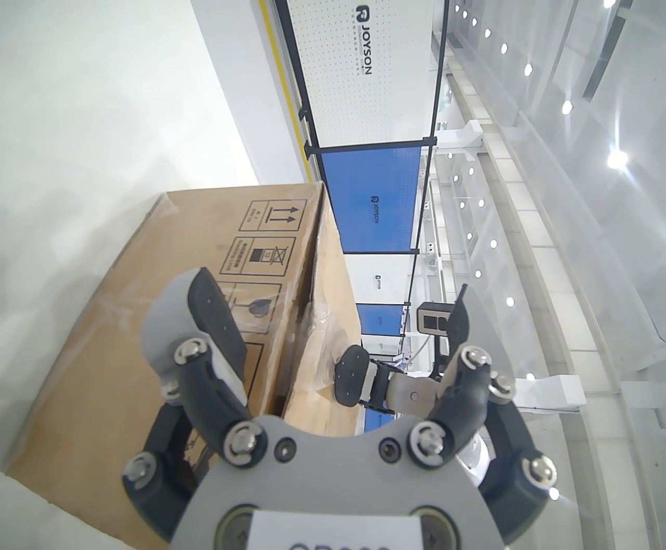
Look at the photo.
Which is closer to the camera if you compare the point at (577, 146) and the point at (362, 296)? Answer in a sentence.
For the point at (577, 146) versus the point at (362, 296), closer to the camera is the point at (362, 296).
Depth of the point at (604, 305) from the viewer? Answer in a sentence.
The point at (604, 305) appears at a camera distance of 463.6 cm.
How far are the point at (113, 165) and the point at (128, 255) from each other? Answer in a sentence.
The point at (113, 165) and the point at (128, 255) are 7.4 cm apart.
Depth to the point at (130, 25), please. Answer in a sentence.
The depth of the point at (130, 25) is 18.6 cm.
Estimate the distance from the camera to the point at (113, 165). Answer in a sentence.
The point at (113, 165) sits 19.0 cm from the camera.
